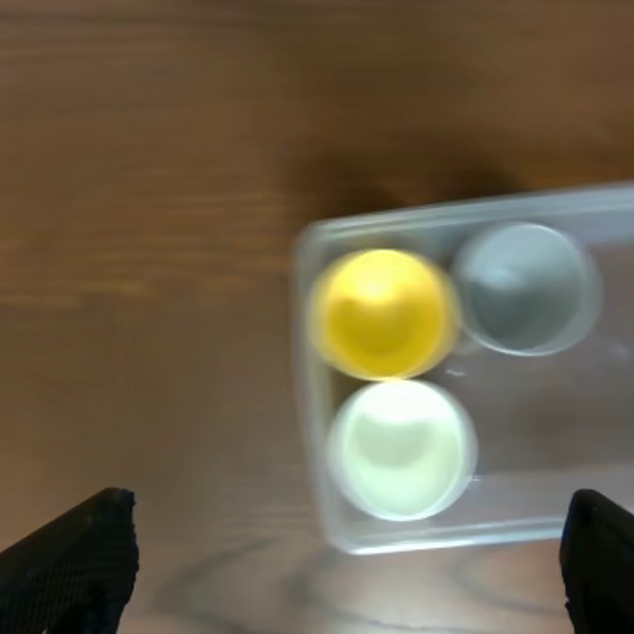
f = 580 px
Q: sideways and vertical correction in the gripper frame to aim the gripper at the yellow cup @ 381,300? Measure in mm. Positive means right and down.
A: [+23, +64]
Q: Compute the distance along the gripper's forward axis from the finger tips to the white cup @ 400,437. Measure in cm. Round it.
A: 20
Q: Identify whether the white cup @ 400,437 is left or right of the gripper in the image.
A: right
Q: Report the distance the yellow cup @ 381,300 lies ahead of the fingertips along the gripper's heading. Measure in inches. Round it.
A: 9
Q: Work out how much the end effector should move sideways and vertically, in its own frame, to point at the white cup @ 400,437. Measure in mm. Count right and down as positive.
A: [+34, +131]
